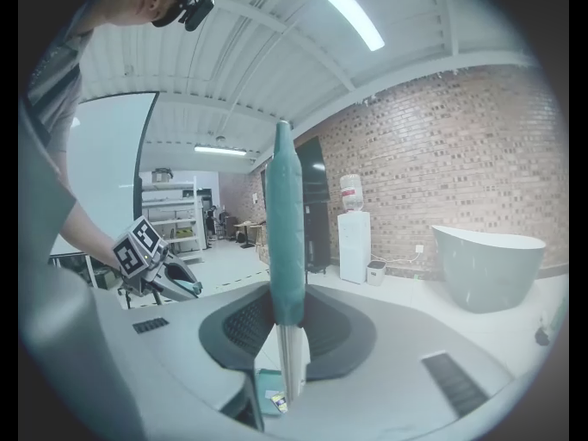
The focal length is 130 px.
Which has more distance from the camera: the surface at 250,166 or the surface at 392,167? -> the surface at 250,166
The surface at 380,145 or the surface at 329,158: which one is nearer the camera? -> the surface at 380,145
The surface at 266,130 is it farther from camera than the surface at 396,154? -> yep
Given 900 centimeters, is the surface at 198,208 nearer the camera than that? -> yep
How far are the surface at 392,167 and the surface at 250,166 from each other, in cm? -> 391 centimeters
